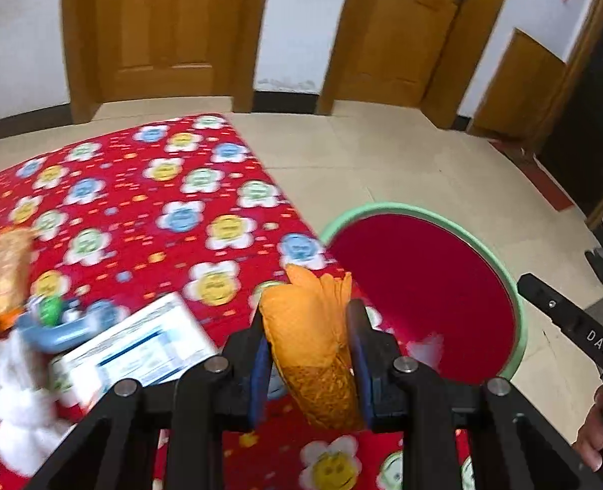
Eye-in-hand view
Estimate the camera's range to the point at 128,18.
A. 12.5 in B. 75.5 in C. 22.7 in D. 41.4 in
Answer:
D
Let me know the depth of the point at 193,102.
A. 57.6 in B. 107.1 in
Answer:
A
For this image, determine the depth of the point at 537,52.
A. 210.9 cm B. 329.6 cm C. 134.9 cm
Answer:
C
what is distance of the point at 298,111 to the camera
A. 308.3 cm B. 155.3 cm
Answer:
B
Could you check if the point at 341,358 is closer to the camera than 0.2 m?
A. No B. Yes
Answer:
B
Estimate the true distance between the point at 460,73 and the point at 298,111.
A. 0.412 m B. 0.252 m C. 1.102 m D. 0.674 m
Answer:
C
